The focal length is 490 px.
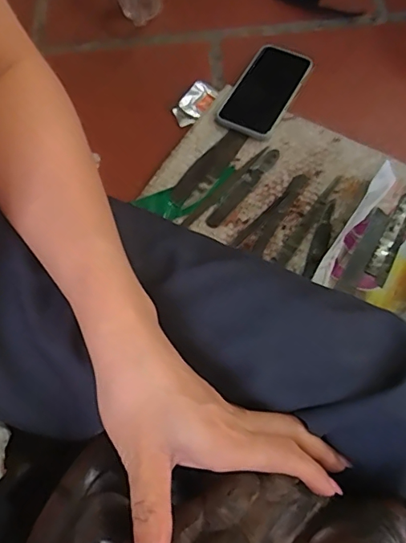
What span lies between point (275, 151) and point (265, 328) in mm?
390

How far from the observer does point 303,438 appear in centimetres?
28.1

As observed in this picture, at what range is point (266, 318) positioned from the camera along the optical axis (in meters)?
0.293

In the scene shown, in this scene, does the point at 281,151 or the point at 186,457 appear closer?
the point at 186,457

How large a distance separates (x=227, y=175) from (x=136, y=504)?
440 millimetres

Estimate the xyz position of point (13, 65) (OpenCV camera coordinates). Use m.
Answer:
(-0.117, -0.127, 0.306)

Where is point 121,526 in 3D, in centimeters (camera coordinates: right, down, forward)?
(-4.6, 14.5, 27.8)

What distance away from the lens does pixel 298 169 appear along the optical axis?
0.615 metres

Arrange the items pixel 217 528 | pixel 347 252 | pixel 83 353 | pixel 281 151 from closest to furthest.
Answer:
pixel 217 528, pixel 83 353, pixel 347 252, pixel 281 151

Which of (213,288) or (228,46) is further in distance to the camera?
(228,46)

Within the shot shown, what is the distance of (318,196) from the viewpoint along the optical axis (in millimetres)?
593

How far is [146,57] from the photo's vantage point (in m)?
0.730

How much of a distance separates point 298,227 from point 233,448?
368 mm

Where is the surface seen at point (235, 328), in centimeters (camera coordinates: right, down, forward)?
(1.9, 3.4, 29.0)

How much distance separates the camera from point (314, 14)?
28.24 inches

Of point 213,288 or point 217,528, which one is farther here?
point 213,288

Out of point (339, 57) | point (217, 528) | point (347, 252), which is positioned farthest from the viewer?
point (339, 57)

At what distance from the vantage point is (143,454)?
0.252m

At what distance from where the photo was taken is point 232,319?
0.961 feet

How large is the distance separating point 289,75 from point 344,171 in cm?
17.8

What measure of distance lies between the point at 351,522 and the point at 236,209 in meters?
0.390

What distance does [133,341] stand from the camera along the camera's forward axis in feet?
0.860

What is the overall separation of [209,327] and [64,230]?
10.1 centimetres
